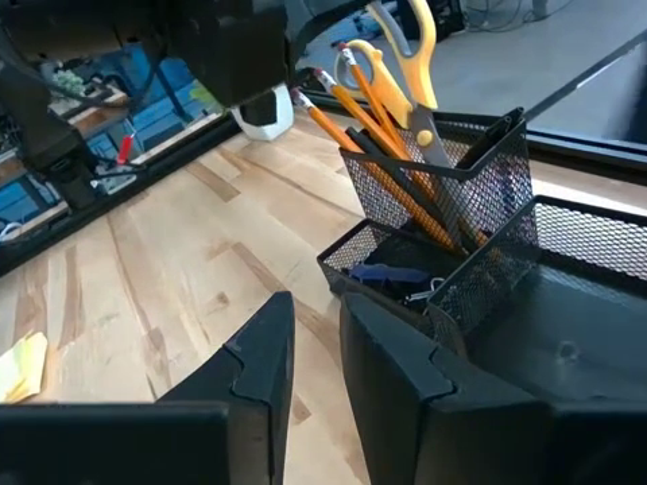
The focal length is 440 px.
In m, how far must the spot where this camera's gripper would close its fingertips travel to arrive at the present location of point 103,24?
0.19

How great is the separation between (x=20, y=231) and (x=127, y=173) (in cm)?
20.1

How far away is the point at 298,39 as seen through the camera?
24.7 centimetres

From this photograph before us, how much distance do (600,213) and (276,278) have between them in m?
0.23

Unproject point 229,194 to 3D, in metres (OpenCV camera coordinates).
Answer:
(-0.118, -0.060, 0.542)

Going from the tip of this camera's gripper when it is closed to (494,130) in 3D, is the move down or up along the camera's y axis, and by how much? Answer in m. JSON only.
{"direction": "up", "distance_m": 0.079}

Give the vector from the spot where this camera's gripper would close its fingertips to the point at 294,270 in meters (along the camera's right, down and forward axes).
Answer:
(-0.026, 0.006, 0.269)

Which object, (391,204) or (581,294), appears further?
(391,204)

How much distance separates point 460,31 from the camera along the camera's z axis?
320.9cm

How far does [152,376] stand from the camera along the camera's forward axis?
0.33 m

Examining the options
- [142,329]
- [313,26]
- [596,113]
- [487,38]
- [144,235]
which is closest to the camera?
[313,26]

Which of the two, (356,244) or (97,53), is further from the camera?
(356,244)

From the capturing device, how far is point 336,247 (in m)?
0.33

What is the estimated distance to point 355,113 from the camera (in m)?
0.31

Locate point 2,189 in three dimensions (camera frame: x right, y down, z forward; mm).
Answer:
(-1084, -179, 1372)

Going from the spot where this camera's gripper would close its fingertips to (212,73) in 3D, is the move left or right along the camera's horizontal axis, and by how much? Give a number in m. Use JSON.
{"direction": "left", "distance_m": 0.050}

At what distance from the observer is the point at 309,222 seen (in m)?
0.43

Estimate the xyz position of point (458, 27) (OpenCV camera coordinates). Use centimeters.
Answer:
(97.2, -155.6, 324.6)

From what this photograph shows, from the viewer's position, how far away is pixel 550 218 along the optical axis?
0.29 metres

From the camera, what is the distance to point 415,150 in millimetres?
297

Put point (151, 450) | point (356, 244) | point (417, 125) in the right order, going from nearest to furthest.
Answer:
point (151, 450) → point (417, 125) → point (356, 244)

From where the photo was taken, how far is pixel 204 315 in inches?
14.63

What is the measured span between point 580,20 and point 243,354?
3.22 metres

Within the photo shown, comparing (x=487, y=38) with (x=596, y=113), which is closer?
(x=596, y=113)

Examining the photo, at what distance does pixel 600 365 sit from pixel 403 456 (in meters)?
0.21

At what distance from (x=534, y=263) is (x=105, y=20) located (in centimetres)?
28.3

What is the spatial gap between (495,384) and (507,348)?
20.9 cm
